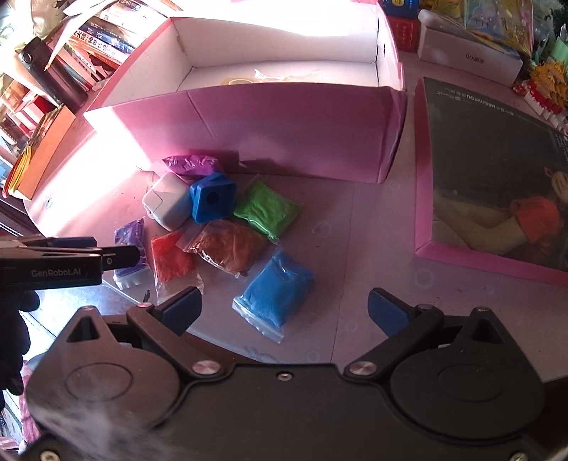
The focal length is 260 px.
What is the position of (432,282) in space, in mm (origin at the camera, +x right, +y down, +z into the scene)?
(122, 43, 193)

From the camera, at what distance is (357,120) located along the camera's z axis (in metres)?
0.162

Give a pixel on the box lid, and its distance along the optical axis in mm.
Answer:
[493,170], 185 mm

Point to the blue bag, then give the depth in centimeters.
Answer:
(277, 287), 19.4 centimeters

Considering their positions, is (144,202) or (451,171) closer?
(451,171)

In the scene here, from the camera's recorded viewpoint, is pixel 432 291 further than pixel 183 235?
No

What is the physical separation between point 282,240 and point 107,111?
200 mm

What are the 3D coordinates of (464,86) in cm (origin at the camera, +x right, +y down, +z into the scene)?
(25.4, -20.4, 26.9)

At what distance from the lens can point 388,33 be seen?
17.2 cm

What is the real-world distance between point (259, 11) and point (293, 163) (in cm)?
22.2

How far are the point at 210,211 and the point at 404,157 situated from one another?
193mm

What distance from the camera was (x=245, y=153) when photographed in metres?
0.223

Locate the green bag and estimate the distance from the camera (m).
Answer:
(266, 209), 0.221 m

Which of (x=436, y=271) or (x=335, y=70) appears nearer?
(x=436, y=271)

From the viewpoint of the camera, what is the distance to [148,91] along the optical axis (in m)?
0.270

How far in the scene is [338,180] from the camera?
238 mm

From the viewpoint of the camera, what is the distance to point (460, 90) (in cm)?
22.3

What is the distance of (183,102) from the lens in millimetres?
169

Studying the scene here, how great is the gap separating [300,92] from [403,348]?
14.9 centimetres

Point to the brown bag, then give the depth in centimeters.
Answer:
[227,245], 21.6 centimeters

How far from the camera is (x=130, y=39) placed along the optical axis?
1.066 feet
